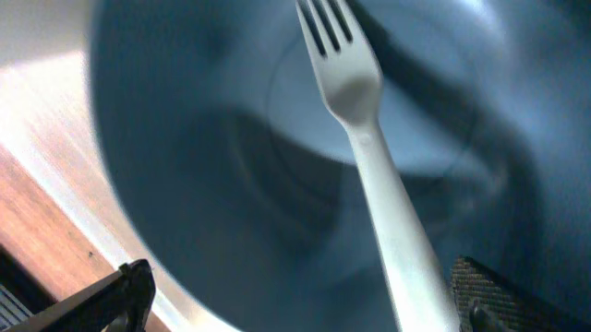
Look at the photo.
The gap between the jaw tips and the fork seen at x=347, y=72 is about 7.8 centimetres.
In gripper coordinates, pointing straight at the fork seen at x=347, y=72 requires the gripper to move up.
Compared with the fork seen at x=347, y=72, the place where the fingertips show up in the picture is lower.
